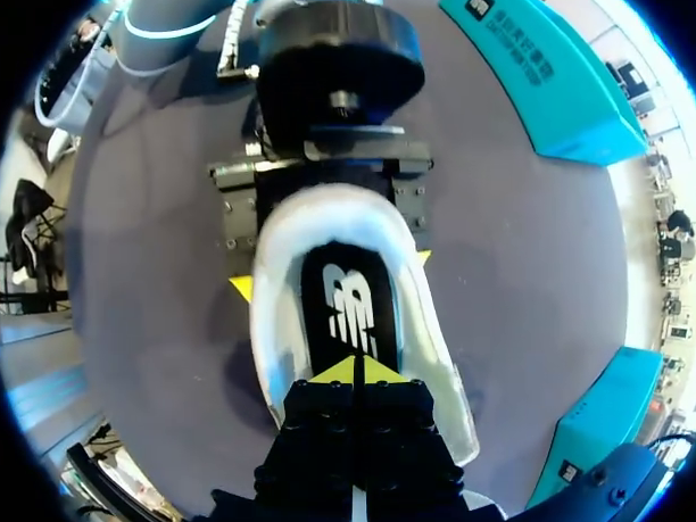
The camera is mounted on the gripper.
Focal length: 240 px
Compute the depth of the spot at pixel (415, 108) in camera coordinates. 196 millimetres
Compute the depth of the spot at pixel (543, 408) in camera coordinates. 197 millimetres
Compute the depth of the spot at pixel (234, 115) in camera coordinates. 178 millimetres
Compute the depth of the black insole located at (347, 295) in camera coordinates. 140 millimetres
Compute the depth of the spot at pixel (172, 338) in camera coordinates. 161 millimetres
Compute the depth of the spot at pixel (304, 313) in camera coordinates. 144 millimetres
